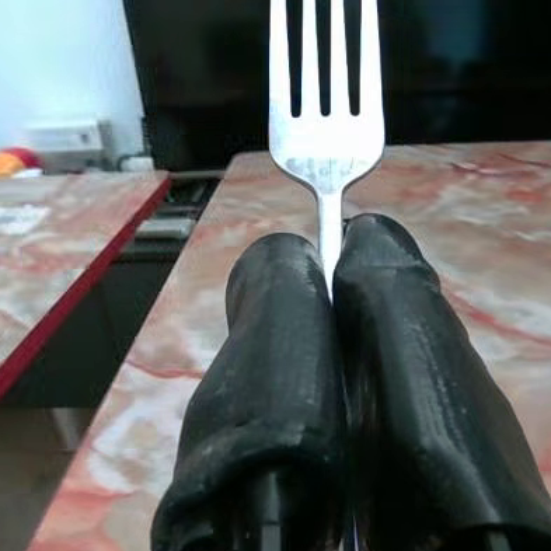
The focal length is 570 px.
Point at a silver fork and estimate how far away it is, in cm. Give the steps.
Position in the image: (324, 150)
Edges: (269, 148), (382, 148)
Apparent span = 382 - 269 = 113 px
Real span ≈ 2.3 cm
Depth = focal length · real span / apparent span = 570 · 2.3 / 113 = 11.6 cm
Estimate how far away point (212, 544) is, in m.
0.07
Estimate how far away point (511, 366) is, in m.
0.35
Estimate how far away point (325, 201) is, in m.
0.11
